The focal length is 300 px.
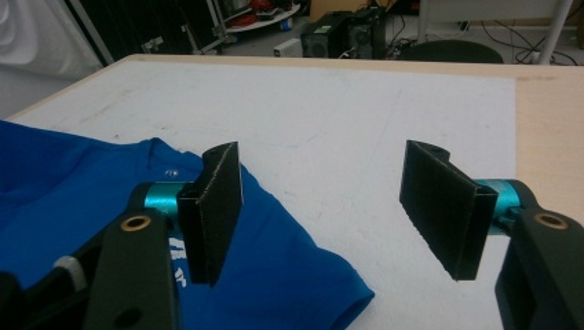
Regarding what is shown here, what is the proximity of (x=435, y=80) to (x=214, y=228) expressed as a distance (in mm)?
398

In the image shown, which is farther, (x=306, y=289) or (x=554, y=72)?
(x=554, y=72)

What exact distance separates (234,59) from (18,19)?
1.699m

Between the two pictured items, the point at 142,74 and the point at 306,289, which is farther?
the point at 142,74

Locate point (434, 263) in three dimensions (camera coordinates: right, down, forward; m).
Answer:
(0.101, 0.070, 0.210)

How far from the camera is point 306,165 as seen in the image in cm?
31.3

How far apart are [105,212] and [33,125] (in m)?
0.372

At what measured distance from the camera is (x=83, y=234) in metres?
0.295

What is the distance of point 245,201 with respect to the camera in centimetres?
27.6

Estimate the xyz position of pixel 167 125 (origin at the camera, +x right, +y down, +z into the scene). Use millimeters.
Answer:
(-182, -57, 438)

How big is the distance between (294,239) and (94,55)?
81.39 inches

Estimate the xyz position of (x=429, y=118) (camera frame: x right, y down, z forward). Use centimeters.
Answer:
(15.4, -5.1, 33.3)

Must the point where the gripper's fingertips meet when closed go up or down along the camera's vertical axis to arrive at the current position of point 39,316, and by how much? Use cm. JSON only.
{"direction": "down", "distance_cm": 2.1}

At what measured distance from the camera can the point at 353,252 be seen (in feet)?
0.749

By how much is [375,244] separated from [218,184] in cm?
17.8

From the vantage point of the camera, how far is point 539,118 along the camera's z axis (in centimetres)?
32.5

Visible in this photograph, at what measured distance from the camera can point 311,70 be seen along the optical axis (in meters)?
0.486

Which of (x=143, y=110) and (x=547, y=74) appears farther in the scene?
(x=143, y=110)

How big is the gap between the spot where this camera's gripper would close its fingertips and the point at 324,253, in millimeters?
121

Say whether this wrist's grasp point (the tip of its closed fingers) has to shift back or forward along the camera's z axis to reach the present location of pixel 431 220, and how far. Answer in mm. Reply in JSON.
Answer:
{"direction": "back", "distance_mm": 25}

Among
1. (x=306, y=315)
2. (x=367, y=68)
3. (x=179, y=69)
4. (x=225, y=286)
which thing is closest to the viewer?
(x=306, y=315)

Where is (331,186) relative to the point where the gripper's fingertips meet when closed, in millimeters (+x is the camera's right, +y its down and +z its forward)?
(29, 14, 172)

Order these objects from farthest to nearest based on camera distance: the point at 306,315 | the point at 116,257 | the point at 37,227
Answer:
the point at 37,227 → the point at 306,315 → the point at 116,257

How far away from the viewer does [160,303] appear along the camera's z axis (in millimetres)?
49

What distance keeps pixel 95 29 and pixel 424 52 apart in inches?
69.70

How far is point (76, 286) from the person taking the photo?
6.3cm

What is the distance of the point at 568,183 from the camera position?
0.835 feet
